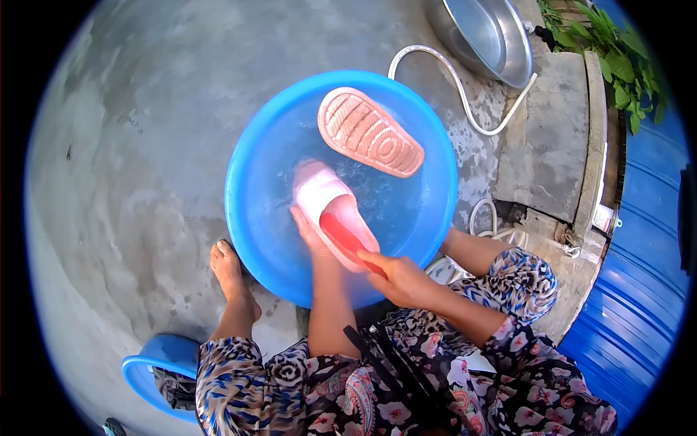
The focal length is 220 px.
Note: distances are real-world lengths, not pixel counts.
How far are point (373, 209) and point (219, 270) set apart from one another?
0.403 metres

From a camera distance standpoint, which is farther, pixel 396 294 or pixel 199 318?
pixel 199 318

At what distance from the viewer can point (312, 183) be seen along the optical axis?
40.1 centimetres

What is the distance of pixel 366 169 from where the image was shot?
0.436 metres

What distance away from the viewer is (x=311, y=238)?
1.379 feet

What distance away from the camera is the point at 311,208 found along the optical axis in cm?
39.5

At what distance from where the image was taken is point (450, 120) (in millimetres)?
627

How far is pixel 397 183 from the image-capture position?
47.5 cm

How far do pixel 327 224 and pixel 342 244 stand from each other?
0.049 metres

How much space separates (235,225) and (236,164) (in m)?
0.095

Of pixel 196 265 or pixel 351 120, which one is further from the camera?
pixel 196 265

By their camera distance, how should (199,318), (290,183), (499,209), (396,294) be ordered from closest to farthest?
(396,294), (290,183), (199,318), (499,209)

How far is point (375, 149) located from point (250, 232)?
26.6cm

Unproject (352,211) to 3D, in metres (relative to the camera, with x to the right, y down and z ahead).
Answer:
(-0.010, -0.019, 0.433)

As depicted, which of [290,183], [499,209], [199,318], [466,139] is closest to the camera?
[290,183]

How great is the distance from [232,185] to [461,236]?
50.0 cm

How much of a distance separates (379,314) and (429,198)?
31.4cm

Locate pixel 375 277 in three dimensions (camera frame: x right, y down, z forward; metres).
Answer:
(0.028, 0.089, 0.340)

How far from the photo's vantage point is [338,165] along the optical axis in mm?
422

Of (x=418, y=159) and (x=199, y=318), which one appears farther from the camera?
(x=199, y=318)

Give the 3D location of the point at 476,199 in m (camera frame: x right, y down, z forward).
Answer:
(0.466, -0.084, 0.778)

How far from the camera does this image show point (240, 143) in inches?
10.80

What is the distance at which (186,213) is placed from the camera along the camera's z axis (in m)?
0.428
